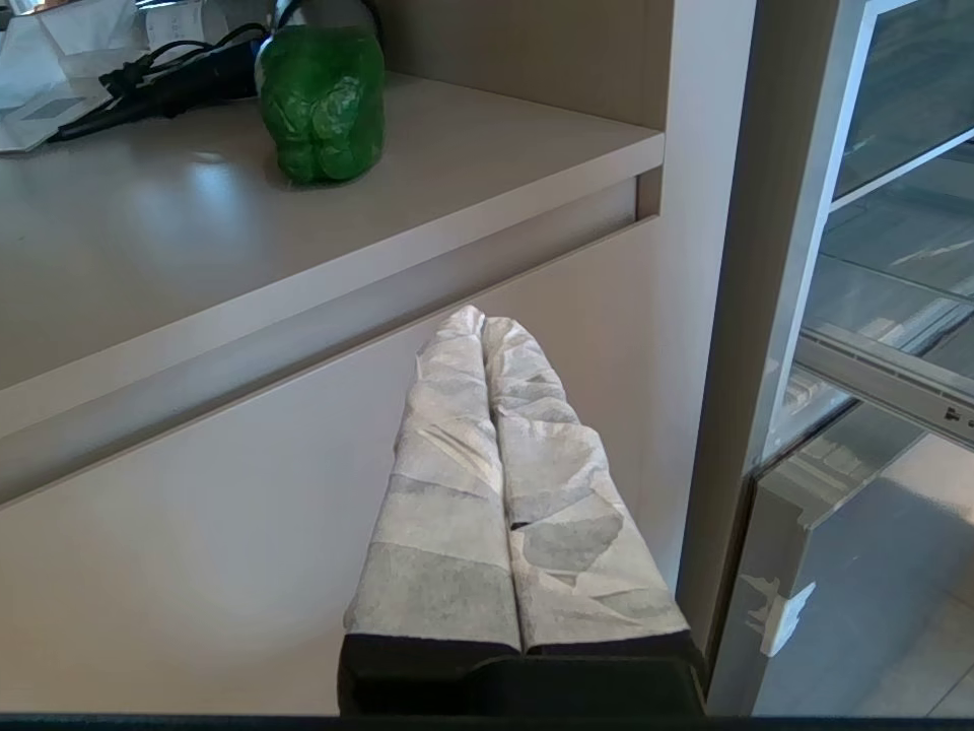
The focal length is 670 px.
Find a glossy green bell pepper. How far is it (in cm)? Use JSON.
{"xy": [321, 102], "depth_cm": 33.8}
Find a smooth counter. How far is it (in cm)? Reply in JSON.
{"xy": [28, 263], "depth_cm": 34.2}
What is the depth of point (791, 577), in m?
0.588
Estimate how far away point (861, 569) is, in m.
0.687
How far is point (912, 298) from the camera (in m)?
0.687
